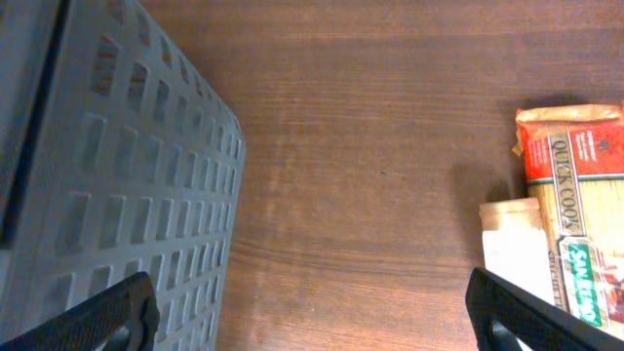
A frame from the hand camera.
Can you see whether point (526, 149) or the grey slotted basket located at (98, 175) is farther from the camera? point (526, 149)
Next, the distance between the grey slotted basket located at (98, 175) and point (526, 149). Use millimeters. 354 mm
Of the two, point (452, 308) and point (149, 334), which one is farther back? point (452, 308)
What's the range from the camera to point (371, 93), in millimeters? 365 mm
